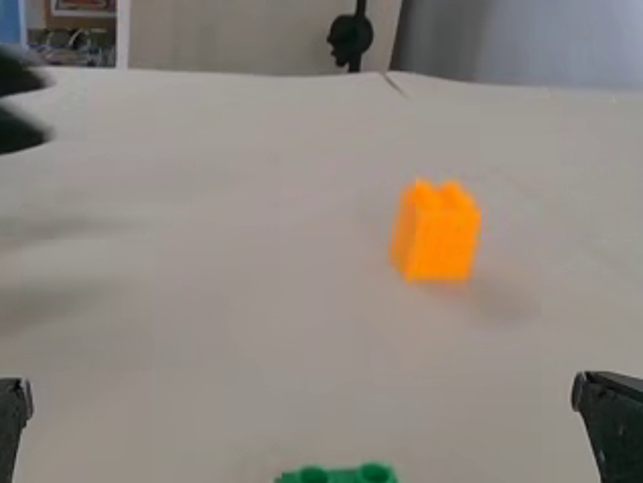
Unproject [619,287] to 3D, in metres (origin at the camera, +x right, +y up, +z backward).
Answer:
(0.152, -0.024, -0.418)

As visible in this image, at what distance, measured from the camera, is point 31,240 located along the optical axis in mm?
376

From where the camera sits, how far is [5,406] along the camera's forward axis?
3.54 inches

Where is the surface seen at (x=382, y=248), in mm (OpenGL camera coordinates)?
(31, -4, -422)

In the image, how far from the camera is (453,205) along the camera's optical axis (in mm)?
386

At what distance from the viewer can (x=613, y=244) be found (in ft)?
1.54

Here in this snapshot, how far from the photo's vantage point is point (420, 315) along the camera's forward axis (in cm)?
36.2

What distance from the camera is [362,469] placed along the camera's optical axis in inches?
7.84

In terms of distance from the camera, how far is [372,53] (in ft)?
4.07

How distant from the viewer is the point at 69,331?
1.018 ft

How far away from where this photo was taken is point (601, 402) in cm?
9.8
